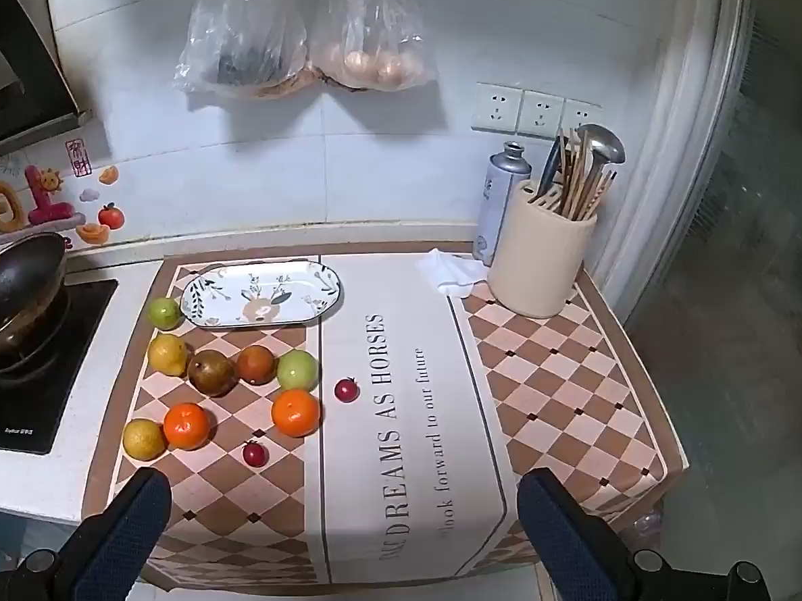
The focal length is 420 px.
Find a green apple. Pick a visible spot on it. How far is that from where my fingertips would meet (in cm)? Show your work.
Where the fingertips would meet: pixel (347, 467), depth: about 12.9 cm
Green apple: pixel (296, 372), depth: about 56.4 cm
Ahead = object depth - fingertip depth = 56.4 - 12.9 = 43.5 cm
Right of the fingertips: about -6.5 cm
Down from the fingertips: about -0.9 cm
Distance = sqrt(ahead^2 + right^2 + down^2) = sqrt(43.5^2 + (-6.5)^2 + (-0.9)^2) = 44.0 cm
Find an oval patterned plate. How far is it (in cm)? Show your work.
Position in the image: (262, 293)
Edges: (180, 299), (340, 288)
Size in the image = sqrt((340 - 180)^2 + (299 - 288)^2) = 160 px
Actual size: about 28.1 cm
Depth = focal length * actual size / size in the image = 420 * 28.1 / 160 = 73.8 cm
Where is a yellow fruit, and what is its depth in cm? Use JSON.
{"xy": [142, 439], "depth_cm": 49.4}
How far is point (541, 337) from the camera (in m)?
0.65
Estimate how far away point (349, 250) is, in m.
0.81
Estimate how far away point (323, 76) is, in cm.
54.8
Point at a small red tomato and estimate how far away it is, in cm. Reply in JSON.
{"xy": [348, 391], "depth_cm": 57.1}
